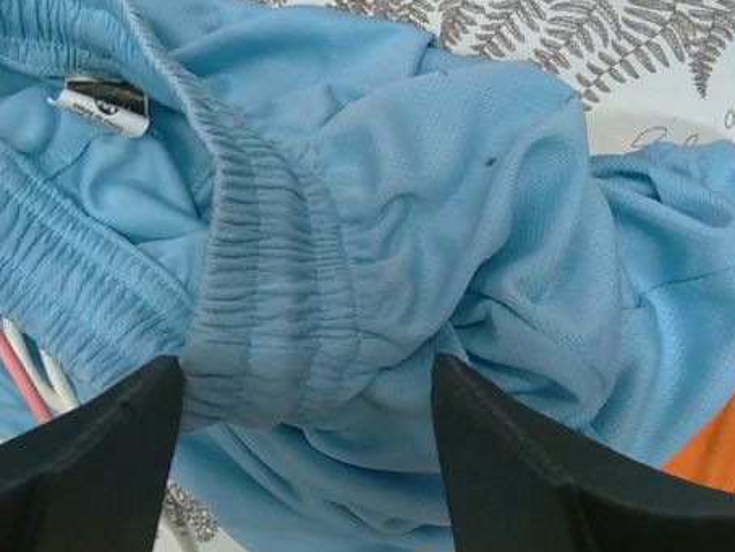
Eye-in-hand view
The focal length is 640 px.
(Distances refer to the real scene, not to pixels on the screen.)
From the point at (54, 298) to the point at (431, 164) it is 5 inches.
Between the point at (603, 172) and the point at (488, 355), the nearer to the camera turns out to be the point at (488, 355).
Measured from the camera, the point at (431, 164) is 7 inches away.
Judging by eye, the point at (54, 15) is 8 inches from the camera.
